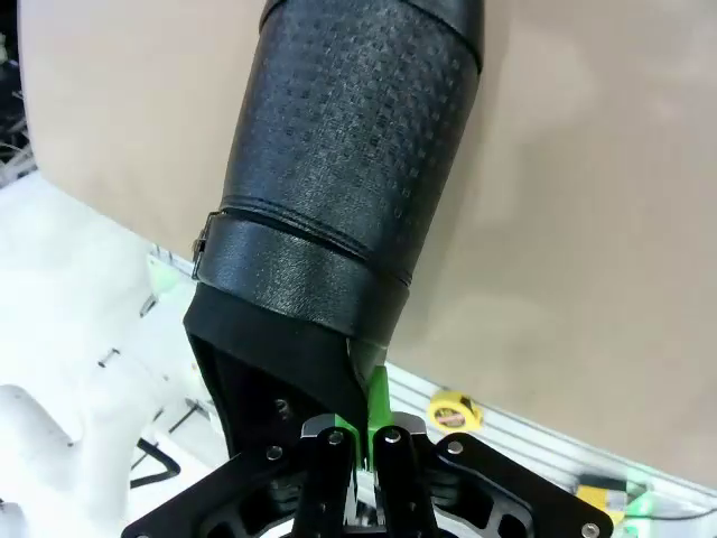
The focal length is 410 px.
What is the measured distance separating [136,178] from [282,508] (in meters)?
0.30

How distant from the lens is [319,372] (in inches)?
4.26

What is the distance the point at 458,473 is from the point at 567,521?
31mm

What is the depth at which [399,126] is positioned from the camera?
0.11 metres

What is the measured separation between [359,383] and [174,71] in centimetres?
23.6

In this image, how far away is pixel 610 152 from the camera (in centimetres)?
14.8

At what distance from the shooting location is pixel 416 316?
0.25 m

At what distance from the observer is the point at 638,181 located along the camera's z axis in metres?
0.15

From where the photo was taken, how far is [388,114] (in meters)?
0.11

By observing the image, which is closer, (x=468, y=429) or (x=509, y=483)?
(x=509, y=483)

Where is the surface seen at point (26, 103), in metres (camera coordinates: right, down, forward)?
(-0.404, -0.209, 0.343)

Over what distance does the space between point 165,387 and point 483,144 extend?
1.645 feet

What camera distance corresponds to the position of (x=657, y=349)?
0.595 feet

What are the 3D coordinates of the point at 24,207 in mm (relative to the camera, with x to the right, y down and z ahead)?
(-1268, -257, 1157)

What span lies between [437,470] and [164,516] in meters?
0.07

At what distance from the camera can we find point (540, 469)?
0.48 meters

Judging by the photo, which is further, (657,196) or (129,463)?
(129,463)

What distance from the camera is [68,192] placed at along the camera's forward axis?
38.1 cm

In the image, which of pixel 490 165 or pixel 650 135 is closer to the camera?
pixel 650 135

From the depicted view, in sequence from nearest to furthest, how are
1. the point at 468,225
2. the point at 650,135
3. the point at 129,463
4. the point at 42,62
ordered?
the point at 650,135, the point at 468,225, the point at 42,62, the point at 129,463

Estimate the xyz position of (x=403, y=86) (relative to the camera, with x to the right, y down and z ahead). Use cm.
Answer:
(1.3, -5.4, 10.8)

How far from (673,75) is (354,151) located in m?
0.14

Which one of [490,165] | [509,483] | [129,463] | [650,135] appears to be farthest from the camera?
[129,463]
